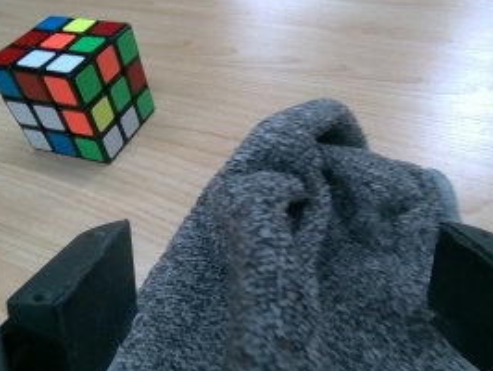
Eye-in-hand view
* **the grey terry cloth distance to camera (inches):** 4
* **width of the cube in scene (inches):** 3
